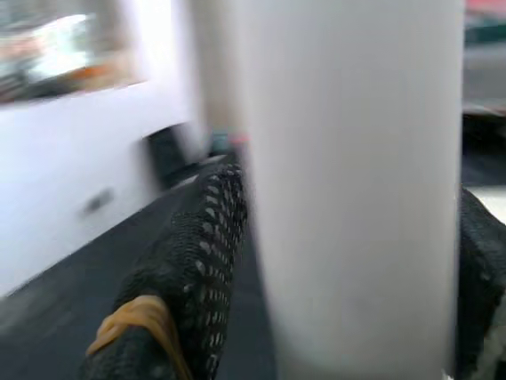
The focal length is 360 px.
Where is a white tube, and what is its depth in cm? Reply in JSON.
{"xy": [349, 53], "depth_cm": 5.0}
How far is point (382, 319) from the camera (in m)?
0.056
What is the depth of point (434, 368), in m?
0.062
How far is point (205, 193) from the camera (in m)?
0.072
